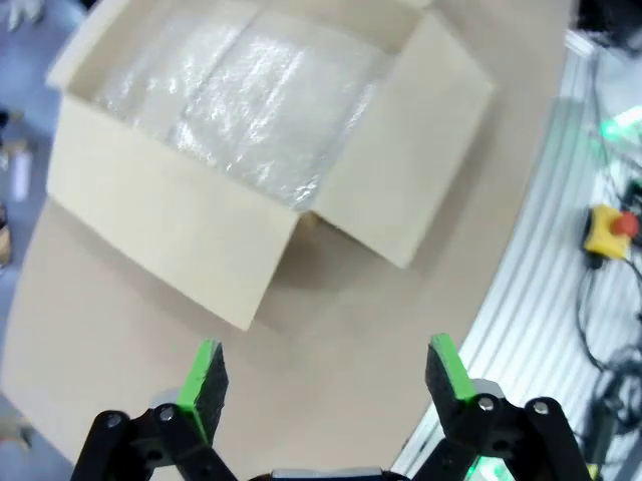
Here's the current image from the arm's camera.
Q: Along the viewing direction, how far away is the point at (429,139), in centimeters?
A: 33.1 cm
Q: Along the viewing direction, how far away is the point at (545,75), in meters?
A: 0.399 m
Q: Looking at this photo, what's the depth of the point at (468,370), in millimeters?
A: 510 mm
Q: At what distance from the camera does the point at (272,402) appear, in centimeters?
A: 38.9 cm
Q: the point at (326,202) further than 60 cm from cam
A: no
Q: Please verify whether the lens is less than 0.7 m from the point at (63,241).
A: yes
